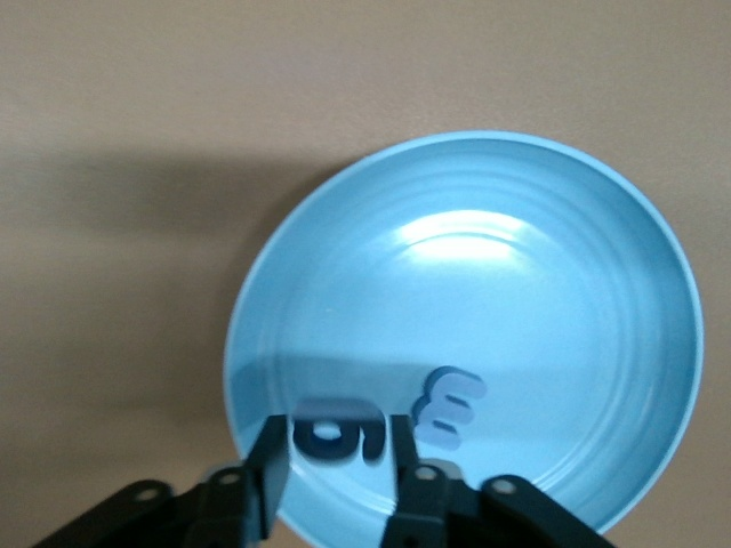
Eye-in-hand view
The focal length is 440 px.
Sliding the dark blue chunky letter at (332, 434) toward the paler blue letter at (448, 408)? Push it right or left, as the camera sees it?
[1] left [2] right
2
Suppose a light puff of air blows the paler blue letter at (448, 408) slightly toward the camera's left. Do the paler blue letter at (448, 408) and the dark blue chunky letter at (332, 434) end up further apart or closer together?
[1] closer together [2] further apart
1
